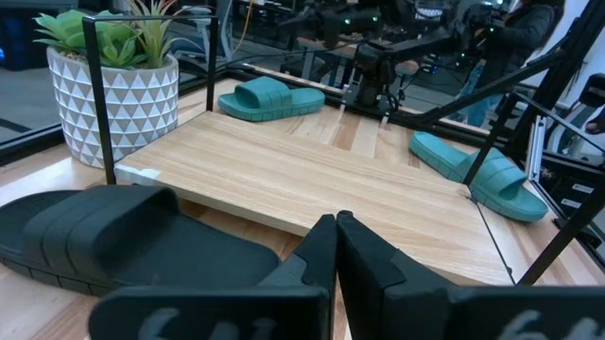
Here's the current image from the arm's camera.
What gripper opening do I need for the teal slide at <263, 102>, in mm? It's about 81 mm across.
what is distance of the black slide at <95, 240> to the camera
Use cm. 20.9 cm or so.
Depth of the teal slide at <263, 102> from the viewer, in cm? The depth is 56.2 cm.
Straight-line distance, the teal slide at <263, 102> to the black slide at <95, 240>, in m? Close to 0.400 m.
